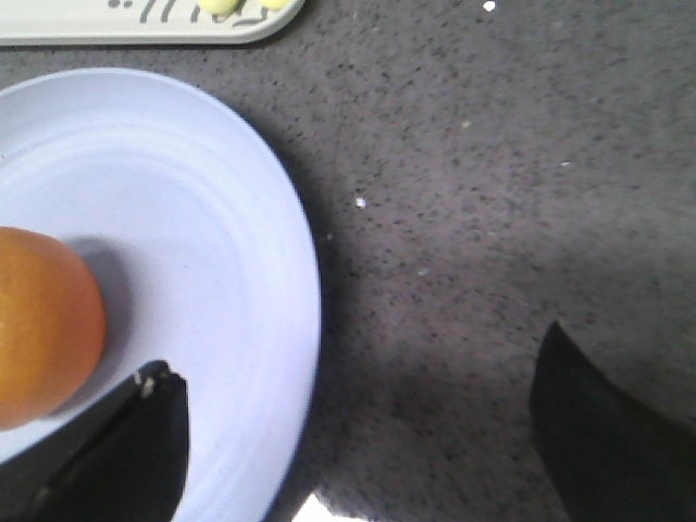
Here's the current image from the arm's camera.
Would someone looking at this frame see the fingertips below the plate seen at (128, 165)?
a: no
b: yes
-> b: yes
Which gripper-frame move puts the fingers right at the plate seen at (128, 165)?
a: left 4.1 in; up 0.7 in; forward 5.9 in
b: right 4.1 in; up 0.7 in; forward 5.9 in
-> a: left 4.1 in; up 0.7 in; forward 5.9 in
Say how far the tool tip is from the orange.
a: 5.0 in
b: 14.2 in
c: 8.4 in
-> a: 5.0 in
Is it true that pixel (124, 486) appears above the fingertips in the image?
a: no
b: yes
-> a: no
